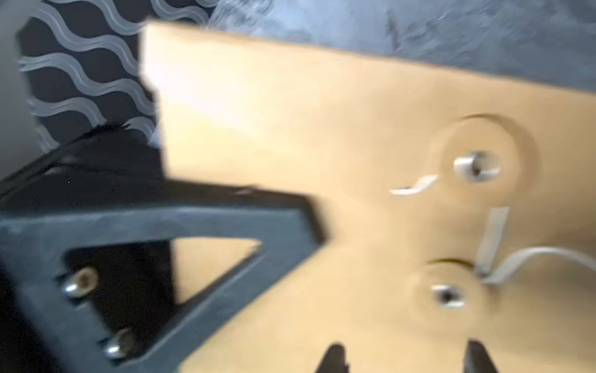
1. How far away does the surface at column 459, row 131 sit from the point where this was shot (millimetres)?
98 millimetres
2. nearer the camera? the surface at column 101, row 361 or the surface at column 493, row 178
The surface at column 493, row 178
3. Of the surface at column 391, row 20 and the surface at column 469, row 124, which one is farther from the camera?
The surface at column 391, row 20
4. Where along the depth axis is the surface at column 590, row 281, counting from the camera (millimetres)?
108 millimetres
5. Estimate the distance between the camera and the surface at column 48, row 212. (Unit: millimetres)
130 millimetres
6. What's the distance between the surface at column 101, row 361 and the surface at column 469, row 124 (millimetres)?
119 millimetres
